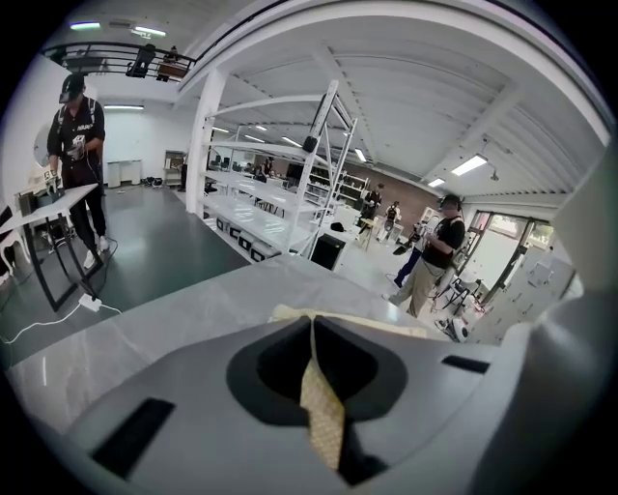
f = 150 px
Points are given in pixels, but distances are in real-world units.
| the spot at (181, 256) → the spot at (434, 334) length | 1.93 m. |
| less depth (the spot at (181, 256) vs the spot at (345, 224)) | The spot at (181, 256). |
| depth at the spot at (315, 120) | 0.81 m. |
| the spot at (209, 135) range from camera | 1.61 m. |
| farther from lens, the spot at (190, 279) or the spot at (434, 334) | The spot at (190, 279). |
